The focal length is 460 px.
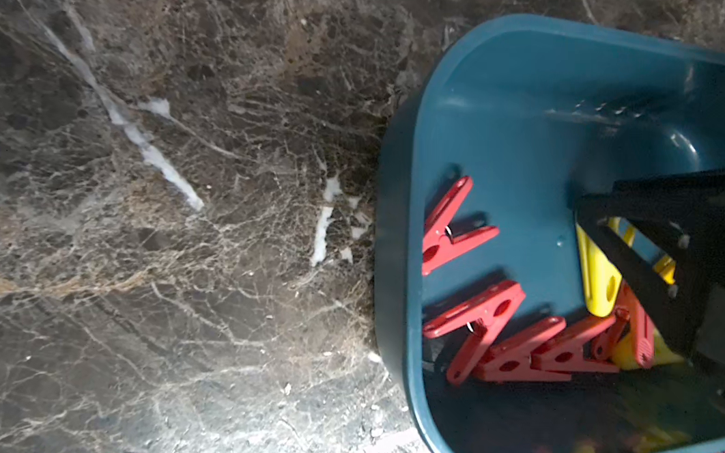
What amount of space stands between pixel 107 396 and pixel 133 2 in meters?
0.15

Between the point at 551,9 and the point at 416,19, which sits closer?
the point at 416,19

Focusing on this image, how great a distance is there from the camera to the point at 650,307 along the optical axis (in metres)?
0.20

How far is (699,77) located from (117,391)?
28.6 cm

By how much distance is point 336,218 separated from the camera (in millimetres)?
213

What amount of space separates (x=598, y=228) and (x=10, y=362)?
258 millimetres

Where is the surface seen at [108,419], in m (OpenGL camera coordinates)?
(-0.100, -0.071, -0.184)

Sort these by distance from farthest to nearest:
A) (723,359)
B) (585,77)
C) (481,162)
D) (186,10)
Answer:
(481,162), (585,77), (186,10), (723,359)

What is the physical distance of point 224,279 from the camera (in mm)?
197

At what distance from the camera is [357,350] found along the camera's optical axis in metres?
0.22

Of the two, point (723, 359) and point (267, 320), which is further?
point (267, 320)

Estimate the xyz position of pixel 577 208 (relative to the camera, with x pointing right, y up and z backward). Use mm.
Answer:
(112, 9, -239)

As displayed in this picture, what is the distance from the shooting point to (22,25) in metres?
0.17

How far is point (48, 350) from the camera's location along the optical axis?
17.6 cm

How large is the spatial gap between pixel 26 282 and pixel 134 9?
0.11m

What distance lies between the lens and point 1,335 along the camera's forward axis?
17.1 cm

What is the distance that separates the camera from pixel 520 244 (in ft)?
0.80

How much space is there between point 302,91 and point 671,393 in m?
0.23

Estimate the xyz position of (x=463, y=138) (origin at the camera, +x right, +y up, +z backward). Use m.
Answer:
(0.051, 0.042, -0.229)

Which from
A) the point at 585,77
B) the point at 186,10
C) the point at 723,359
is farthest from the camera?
the point at 585,77

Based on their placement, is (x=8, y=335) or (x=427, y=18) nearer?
(x=8, y=335)

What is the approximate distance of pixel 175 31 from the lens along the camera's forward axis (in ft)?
0.61

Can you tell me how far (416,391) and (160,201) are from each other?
12.1cm
